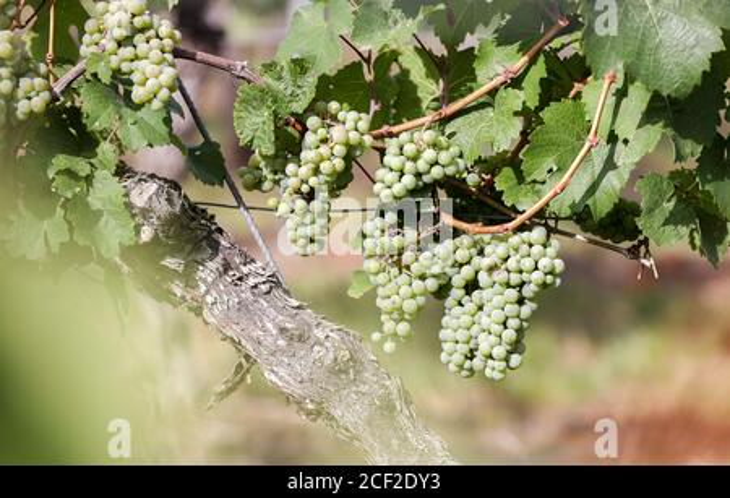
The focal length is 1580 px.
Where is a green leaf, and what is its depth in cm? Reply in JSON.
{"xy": [103, 218], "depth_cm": 120.4}
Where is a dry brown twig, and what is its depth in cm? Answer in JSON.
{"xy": [557, 187], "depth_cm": 119.2}
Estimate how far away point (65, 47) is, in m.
1.367
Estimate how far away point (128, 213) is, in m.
1.205
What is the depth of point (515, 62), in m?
1.216
